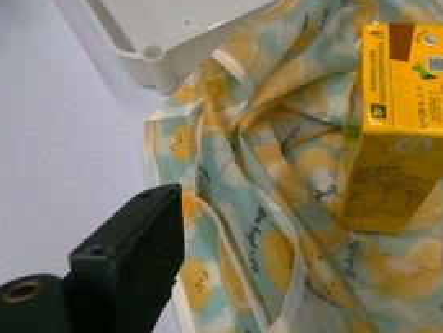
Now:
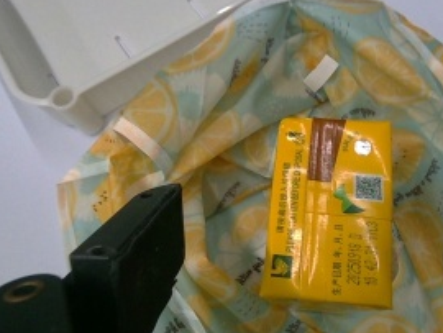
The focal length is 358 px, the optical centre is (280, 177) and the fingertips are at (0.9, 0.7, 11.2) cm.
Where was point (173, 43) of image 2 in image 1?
[239, 17]
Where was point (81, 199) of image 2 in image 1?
[161, 138]
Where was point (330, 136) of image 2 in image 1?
[404, 34]
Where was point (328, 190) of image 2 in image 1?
[407, 65]
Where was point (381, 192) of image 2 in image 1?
out of view
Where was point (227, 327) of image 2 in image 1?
[302, 226]
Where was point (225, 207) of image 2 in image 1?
[287, 148]
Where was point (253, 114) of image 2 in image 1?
[317, 60]
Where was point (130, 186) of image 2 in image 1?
[215, 112]
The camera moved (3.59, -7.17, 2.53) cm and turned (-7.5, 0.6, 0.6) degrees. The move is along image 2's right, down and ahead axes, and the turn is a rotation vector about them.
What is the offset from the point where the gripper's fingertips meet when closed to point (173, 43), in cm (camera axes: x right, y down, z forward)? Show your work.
Same point in image 1: (239, 17)
Lens distortion: small
With the camera's turn undone = (239, 17) rotated by (7.5, -0.6, -0.6) degrees = (230, -43)
Parallax in y = -43 − 43 = -86 px
Pixels from centre = -43 − 177 = -220 px
Depth = (focal length × move down − pixels from centre × move ahead) / parallax = (358 × (-7.17) − (-220) × 2.53) / (-86) = (-2566.86 − (-556.6)) / (-86) = -2010.26 / (-86) = 23.4 cm
Right of the camera = (x − centre x) × depth / focal length = (173 − 280) × 23.4 / 358 = -7.0 cm
Down from the camera = (y − centre y) × depth / focal length = (43 − 177) × 23.4 / 358 = -8.8 cm
Offset = (right, down, depth) − fingertips = (-7.0, -8.8, 23.4) − (0.9, 0.7, 11.2) = (-7.9, -9.5, 12.2) cm
Between the fingers? no
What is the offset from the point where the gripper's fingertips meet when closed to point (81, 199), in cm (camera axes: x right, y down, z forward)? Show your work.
Same point in image 1: (161, 138)
Lens distortion: small
With the camera's turn undone = (161, 138) rotated by (7.5, -0.6, -0.6) degrees = (153, 91)
Parallax in y = 91 − 199 = -108 px
Pixels from centre = 91 − 177 = -86 px
Depth = (focal length × move down − pixels from centre × move ahead) / parallax = (358 × (-7.17) − (-86) × 2.53) / (-108) = (-2566.86 − (-217.58)) / (-108) = -2349.28 / (-108) = 21.8 cm
Right of the camera = (x − centre x) × depth / focal length = (81 − 280) × 21.8 / 358 = -12.1 cm
Down from the camera = (y − centre y) × depth / focal length = (199 − 177) × 21.8 / 358 = 1.3 cm
Offset = (right, down, depth) − fingertips = (-12.1, 1.3, 21.8) − (0.9, 0.7, 11.2) = (-13.0, 0.6, 10.6) cm
Between the fingers? no
